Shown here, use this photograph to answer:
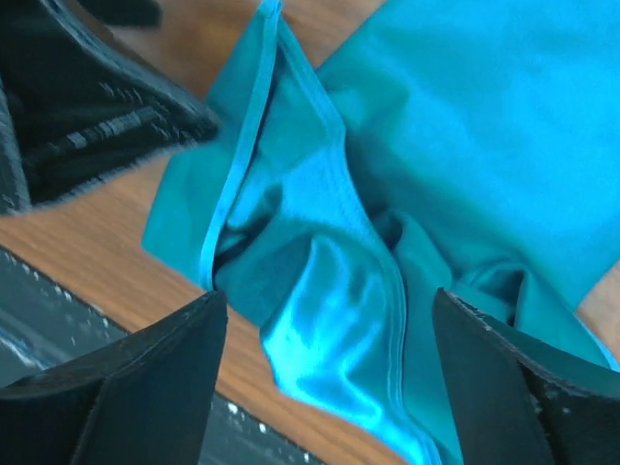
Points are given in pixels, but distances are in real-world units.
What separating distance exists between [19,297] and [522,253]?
12.69 inches

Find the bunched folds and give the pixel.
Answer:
(336, 295)

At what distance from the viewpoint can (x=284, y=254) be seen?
0.677 ft

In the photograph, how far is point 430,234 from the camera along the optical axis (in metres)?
0.207

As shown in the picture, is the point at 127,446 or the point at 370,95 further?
the point at 370,95

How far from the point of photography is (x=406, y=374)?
0.195 metres

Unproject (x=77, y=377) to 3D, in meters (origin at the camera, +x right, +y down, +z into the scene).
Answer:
(-0.041, 0.026, 0.076)

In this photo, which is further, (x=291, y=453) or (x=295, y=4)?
(x=291, y=453)

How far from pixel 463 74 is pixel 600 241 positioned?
98mm

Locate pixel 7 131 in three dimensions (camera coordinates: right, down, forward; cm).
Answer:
(-8.2, -2.8, 12.2)

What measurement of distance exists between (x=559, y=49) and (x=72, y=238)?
291 millimetres

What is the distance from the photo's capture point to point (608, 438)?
53mm

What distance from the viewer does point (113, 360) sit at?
87 mm

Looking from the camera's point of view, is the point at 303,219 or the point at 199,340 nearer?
the point at 199,340

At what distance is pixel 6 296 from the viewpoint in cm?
30.8

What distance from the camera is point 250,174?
22.0 centimetres

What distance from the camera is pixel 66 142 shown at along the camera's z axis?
142mm

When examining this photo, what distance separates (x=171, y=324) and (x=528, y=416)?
8.3cm
